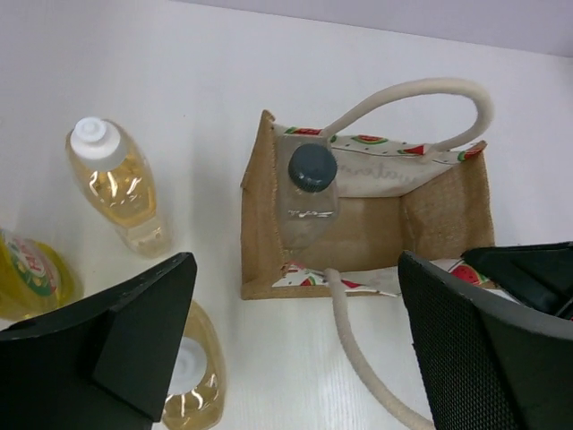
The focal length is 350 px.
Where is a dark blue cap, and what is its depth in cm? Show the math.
Position in the image: (313, 167)
Edges: (295, 150), (329, 184)
Apparent size = sqrt((329 - 295)^2 + (184 - 150)^2) = 48 px
Physical size: about 3.6 cm
Distance from the camera = focal length * physical size / apparent size = 350 * 3.6 / 48 = 26.2 cm
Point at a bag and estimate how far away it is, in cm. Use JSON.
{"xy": [413, 197], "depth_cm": 43.7}
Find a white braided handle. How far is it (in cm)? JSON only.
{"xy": [434, 85], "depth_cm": 20.8}
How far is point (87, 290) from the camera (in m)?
0.356
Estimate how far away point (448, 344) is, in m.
0.099
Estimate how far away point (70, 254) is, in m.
0.363
